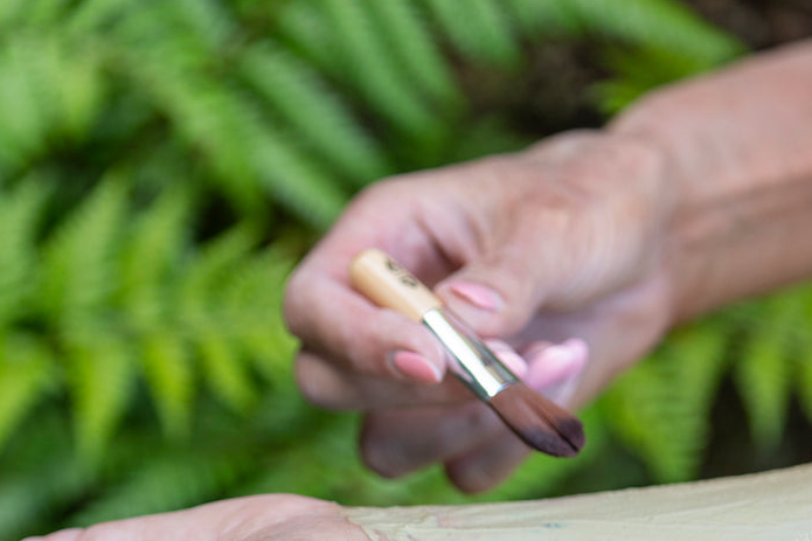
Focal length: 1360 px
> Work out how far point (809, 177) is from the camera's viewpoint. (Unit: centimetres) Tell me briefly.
The z-distance from the camera to point (809, 177) is 46.4 centimetres.
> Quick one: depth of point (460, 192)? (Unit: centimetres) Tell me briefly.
The camera's distance to point (460, 192) comes out to 40.7 centimetres.
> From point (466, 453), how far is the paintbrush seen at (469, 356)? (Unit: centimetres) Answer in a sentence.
The estimated distance from the paintbrush seen at (469, 356) to point (466, 453) is 9.1 centimetres.
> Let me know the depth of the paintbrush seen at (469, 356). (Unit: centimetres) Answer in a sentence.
Relative to the camera, the paintbrush seen at (469, 356) sits at a depth of 34.8 centimetres.
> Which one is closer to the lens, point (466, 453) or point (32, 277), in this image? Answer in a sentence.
Of the two, point (466, 453) and point (32, 277), the one nearest the camera is point (466, 453).
